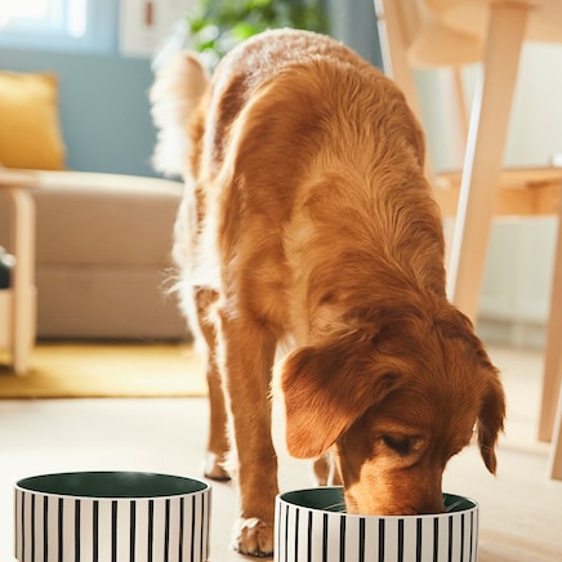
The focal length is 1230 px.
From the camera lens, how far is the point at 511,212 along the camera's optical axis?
283cm

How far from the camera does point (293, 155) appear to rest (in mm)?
1748

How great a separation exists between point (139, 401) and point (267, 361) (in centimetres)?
149

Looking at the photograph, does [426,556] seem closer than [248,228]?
Yes

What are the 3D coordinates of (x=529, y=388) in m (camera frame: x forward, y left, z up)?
(3.71, -0.75, -0.33)

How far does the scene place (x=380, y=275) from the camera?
1.56 metres

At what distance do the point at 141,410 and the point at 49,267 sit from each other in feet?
5.69

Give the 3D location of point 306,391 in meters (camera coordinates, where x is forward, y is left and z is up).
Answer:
(1.43, -0.03, -0.13)

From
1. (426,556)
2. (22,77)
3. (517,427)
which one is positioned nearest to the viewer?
(426,556)

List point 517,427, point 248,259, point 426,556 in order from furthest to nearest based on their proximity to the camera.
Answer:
1. point 517,427
2. point 248,259
3. point 426,556

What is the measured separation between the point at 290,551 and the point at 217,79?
953 millimetres

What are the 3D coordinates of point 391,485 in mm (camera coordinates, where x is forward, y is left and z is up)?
(1450, -130, -241)

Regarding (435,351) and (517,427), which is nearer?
(435,351)

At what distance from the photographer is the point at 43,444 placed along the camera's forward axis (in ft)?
8.17

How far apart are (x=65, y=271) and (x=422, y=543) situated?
3.44 metres

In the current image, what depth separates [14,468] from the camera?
222cm

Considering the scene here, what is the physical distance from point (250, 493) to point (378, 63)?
488cm

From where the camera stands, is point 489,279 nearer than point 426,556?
No

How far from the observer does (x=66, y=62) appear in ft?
19.5

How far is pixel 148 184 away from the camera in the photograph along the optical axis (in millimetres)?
5081

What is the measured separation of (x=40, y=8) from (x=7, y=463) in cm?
423

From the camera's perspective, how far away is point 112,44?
6153 mm

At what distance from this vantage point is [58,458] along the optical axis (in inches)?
91.9
